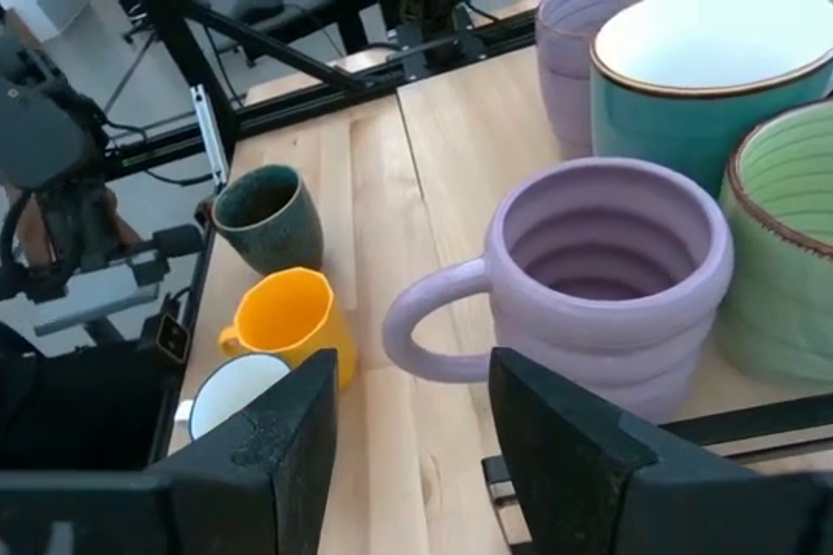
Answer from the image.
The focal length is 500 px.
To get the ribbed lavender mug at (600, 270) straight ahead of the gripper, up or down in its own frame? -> down
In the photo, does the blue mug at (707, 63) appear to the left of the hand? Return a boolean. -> False
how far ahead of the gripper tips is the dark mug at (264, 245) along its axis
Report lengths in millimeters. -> 388
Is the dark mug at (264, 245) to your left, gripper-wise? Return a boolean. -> True
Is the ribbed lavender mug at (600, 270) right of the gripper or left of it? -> right
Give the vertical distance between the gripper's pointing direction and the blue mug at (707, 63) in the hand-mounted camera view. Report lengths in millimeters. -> up by 68
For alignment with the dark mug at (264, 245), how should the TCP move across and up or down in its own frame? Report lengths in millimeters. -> left by 120, down by 88
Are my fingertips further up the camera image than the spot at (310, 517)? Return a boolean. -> True
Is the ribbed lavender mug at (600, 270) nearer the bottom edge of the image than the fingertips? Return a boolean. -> False
